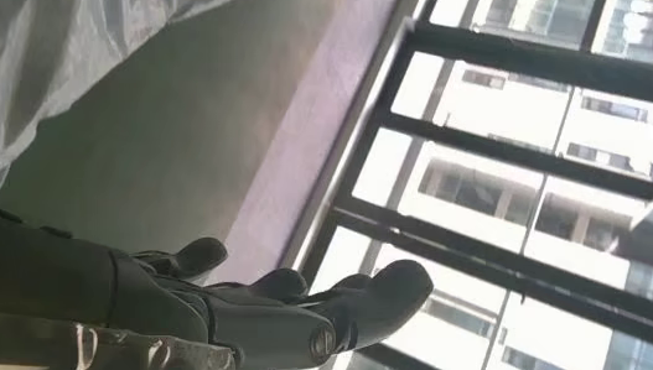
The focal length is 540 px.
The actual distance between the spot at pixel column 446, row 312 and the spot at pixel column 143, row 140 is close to 219.9 centimeters.
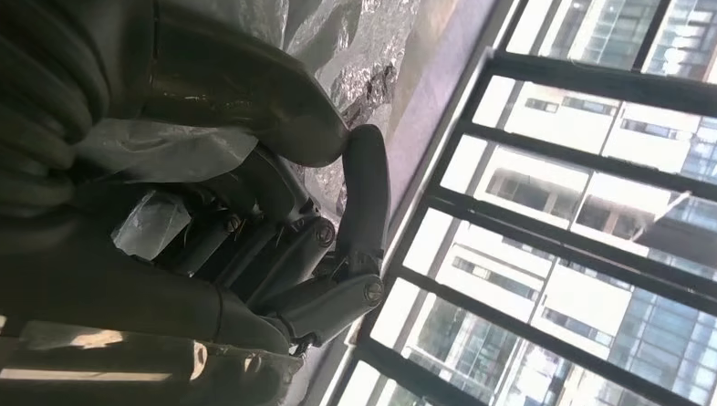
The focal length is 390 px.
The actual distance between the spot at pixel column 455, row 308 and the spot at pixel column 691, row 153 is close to 156.8 centimeters.
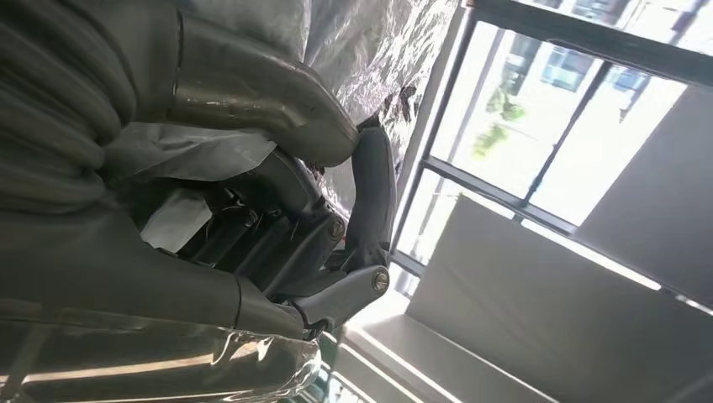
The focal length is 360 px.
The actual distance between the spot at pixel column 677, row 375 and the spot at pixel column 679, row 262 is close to 36.3 centimeters.
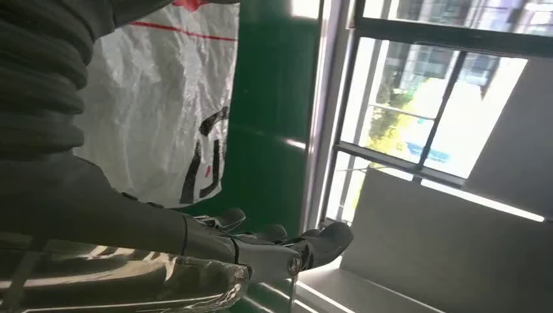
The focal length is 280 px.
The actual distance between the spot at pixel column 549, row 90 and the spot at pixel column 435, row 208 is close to 68.9 centimeters.
